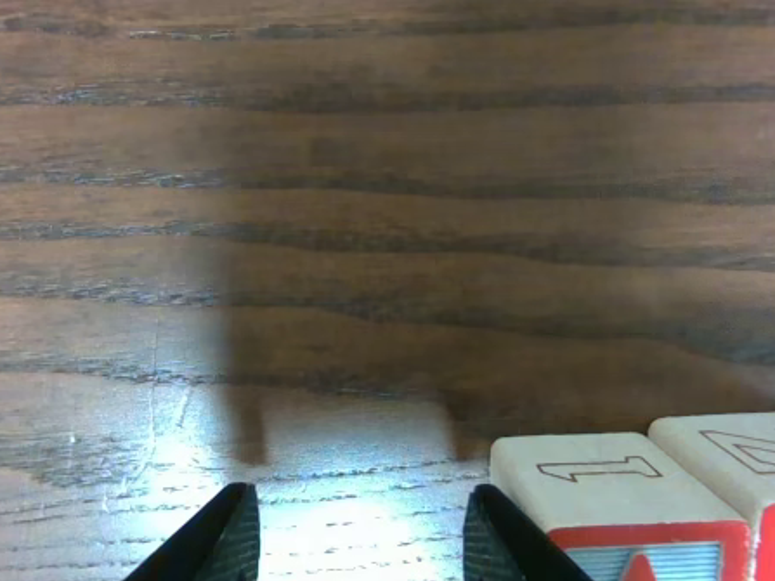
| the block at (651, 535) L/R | Right. |
